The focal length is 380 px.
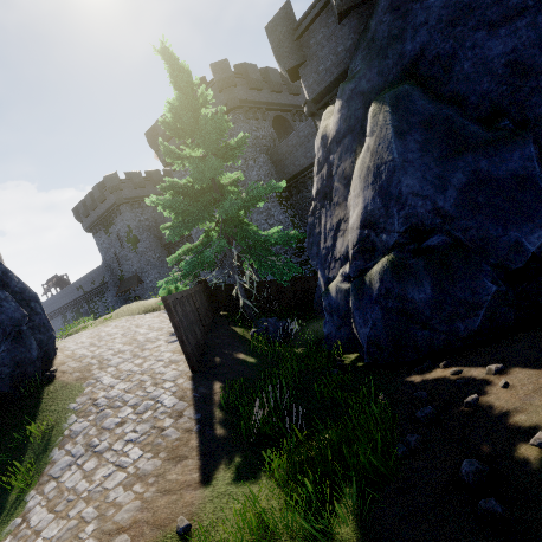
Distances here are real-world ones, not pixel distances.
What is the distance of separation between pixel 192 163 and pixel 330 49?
21.3ft

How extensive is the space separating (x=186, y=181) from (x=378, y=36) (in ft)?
26.2

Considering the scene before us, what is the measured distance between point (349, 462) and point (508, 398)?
7.77 feet

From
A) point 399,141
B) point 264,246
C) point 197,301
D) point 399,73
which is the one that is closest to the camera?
point 399,141

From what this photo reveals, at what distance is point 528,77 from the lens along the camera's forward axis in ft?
26.7

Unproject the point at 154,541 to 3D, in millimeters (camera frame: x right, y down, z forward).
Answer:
(-1474, 3425, 4590)

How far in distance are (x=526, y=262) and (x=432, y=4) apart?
7.39 m

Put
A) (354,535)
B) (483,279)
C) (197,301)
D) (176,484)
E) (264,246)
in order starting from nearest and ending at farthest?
(354,535)
(176,484)
(483,279)
(197,301)
(264,246)

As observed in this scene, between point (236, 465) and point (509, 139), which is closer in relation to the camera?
point (236, 465)

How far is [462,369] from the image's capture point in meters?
6.33

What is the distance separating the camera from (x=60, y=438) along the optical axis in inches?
314

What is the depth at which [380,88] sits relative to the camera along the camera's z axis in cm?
1077

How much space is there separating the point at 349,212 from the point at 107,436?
8.20 meters

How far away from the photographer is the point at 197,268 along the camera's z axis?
1517cm

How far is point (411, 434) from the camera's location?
512 centimetres

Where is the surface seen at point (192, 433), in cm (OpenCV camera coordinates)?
(-145, 302, 682)

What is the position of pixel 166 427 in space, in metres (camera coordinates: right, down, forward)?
(-2.01, 3.03, 7.13)

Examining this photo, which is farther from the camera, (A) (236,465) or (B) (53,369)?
(B) (53,369)

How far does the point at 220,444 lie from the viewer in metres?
6.40

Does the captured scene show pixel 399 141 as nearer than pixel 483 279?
No

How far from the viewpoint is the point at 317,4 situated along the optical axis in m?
13.9

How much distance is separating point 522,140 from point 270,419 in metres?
7.48

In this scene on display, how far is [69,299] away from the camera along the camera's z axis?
6789 centimetres
